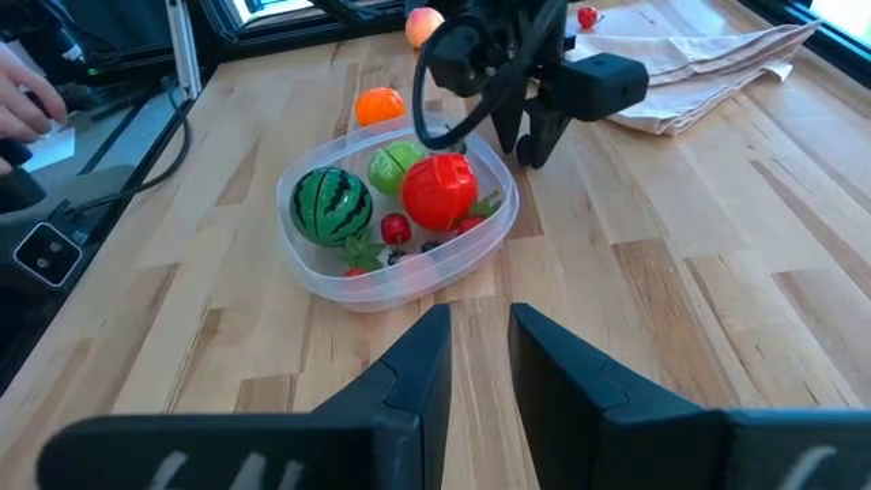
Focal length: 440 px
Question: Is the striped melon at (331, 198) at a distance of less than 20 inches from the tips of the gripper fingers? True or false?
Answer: true

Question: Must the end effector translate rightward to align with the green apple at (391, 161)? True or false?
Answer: false

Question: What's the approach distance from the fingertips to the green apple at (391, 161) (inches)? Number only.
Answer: 9.5

